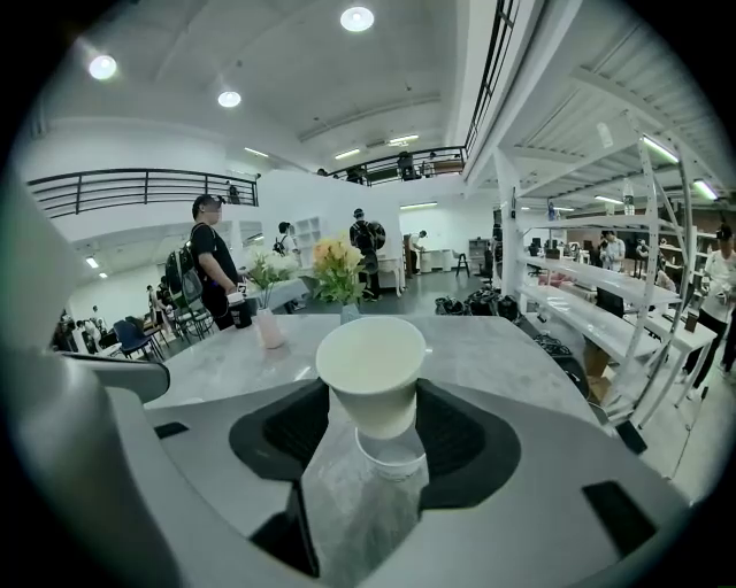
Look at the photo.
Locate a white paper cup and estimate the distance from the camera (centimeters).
<372, 370>, 9 centimetres
